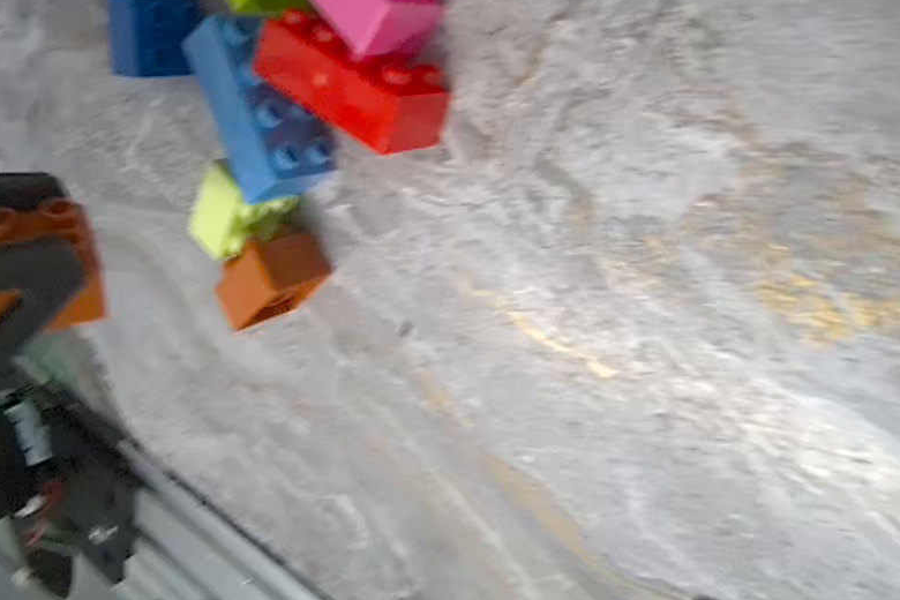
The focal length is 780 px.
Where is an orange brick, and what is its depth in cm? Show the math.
Pixel: (276, 274)
Edges: (218, 301), (321, 250)
Size in pixels = sqrt((321 - 218)^2 + (301 - 250)^2) = 115 px
Physical size ≈ 4.3 cm
Distance from the camera = focal length * physical size / size in pixels = 780 * 4.3 / 115 = 29.2 cm
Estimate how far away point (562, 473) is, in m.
0.260
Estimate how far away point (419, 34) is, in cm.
25.6
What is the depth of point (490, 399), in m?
0.273
